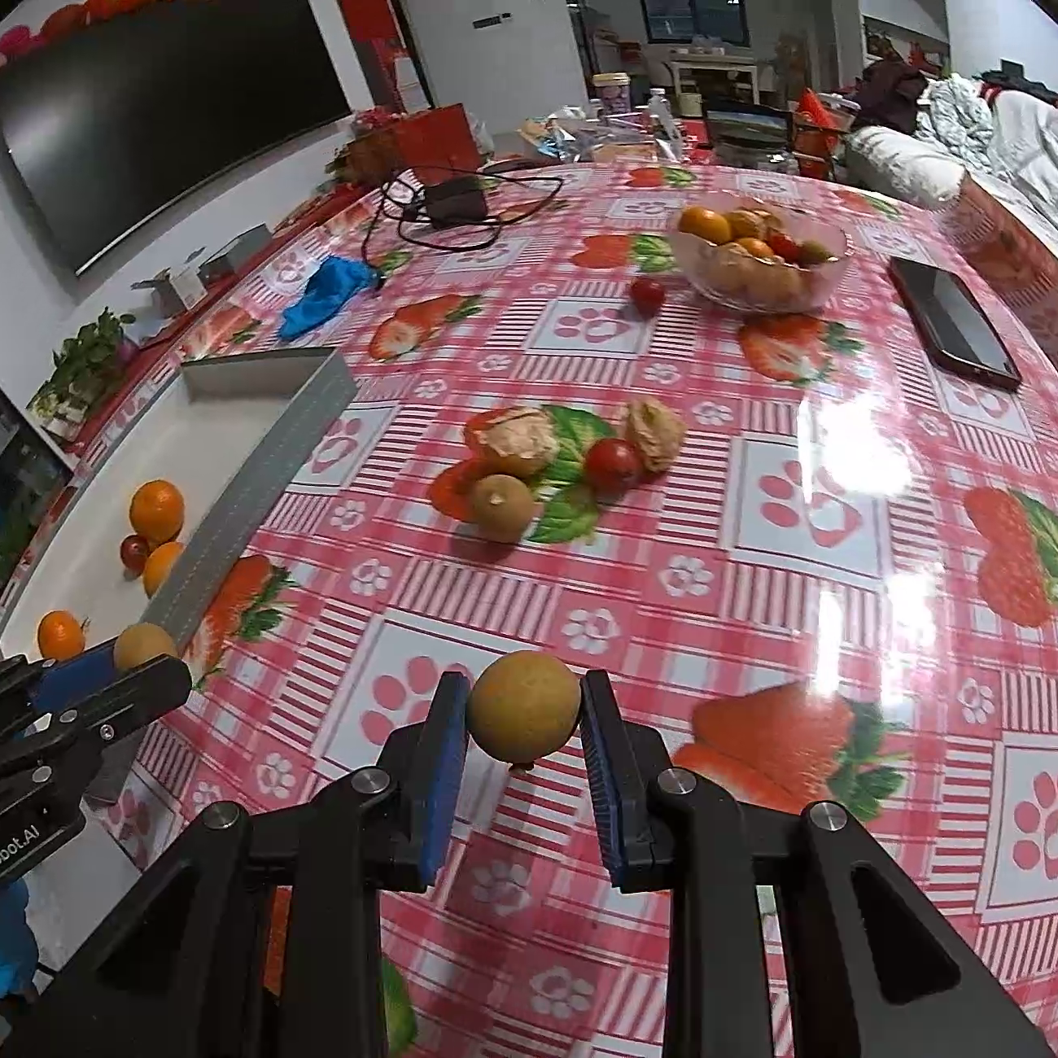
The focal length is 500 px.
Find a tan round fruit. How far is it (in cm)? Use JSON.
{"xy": [523, 705], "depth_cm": 10.3}
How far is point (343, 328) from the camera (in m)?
0.356
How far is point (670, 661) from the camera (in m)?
0.161
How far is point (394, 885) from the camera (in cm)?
6.2
